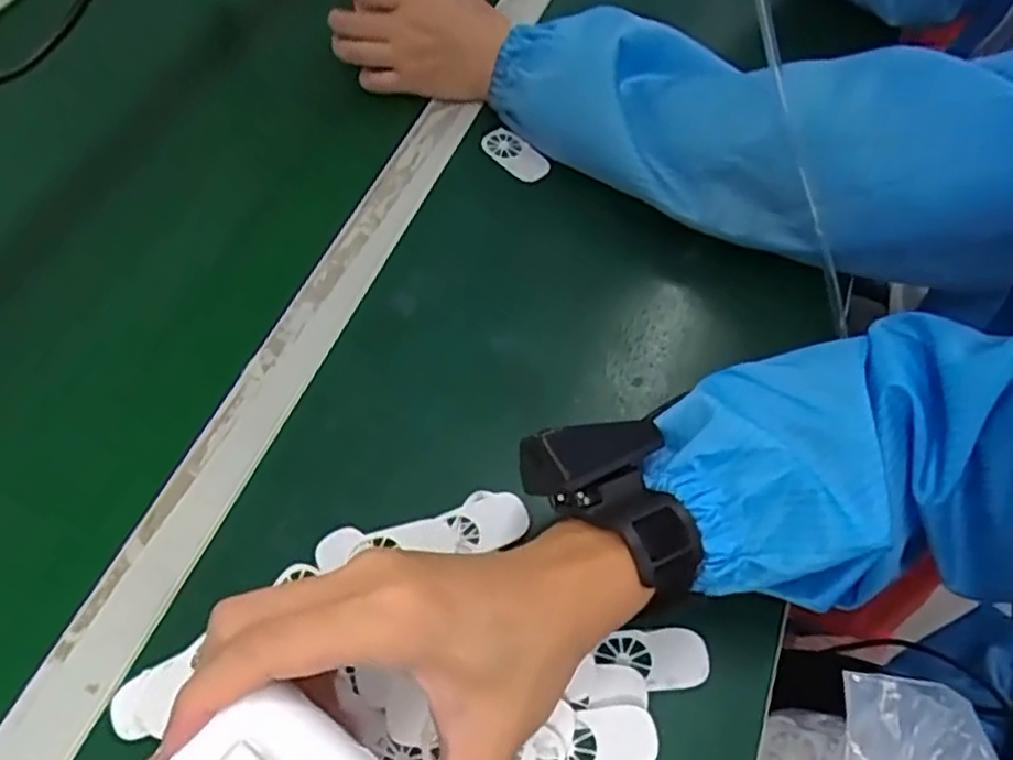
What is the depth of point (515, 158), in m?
0.554
